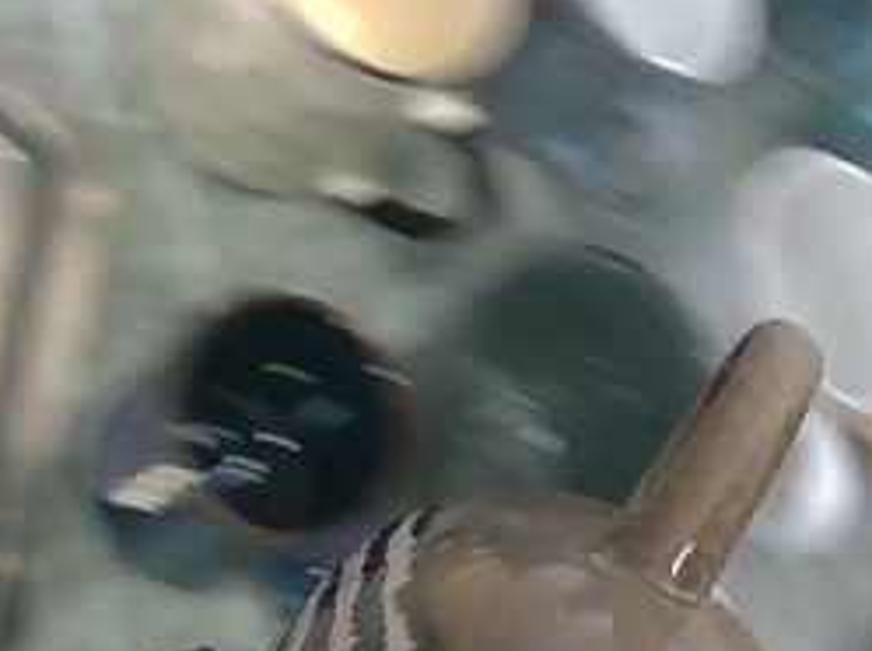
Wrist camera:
Hey, can you tell me if the handle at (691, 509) is narrower than 0.03m? yes
Which horizontal direction must the handle itself travel to be centred in the picture? left
